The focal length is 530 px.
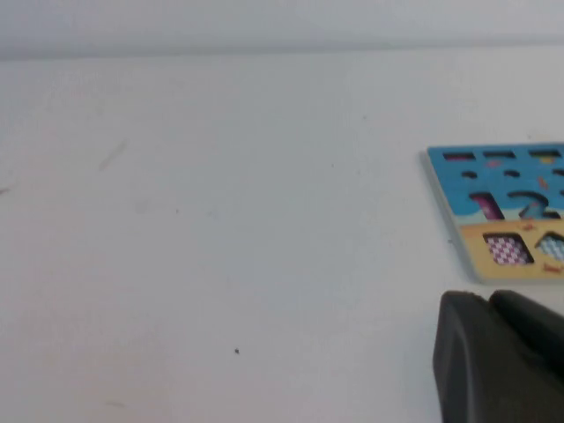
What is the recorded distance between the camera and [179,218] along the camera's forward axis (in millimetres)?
397

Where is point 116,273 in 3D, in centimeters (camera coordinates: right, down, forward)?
(-10.7, 3.7, 34.6)

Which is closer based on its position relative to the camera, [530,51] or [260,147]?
[260,147]

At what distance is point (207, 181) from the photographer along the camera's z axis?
1.453 ft

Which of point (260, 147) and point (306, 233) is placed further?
point (260, 147)

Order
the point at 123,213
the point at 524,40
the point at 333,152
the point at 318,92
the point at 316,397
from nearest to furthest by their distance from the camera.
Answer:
the point at 316,397, the point at 123,213, the point at 333,152, the point at 318,92, the point at 524,40

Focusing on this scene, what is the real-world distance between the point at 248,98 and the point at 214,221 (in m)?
0.250

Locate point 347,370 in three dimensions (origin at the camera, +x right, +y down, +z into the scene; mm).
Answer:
(32, 78, 273)

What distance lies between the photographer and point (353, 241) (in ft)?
1.196

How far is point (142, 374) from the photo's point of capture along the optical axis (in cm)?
27.7

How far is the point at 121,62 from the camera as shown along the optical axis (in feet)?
2.394

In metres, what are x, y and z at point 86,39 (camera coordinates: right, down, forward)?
(-0.251, -0.227, 0.690)

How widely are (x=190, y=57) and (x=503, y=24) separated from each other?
412 millimetres

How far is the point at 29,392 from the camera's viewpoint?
270mm

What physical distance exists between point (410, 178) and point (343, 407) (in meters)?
0.229

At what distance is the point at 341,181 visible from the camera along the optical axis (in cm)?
43.4

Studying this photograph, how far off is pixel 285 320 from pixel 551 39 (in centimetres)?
62.0

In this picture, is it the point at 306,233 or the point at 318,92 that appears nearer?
the point at 306,233

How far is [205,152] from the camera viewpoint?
1.609ft

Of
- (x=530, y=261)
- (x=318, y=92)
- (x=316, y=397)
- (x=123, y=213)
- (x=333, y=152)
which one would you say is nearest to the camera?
(x=316, y=397)

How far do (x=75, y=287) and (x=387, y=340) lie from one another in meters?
0.192

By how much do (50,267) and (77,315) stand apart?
0.187ft

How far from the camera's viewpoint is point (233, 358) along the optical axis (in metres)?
0.283
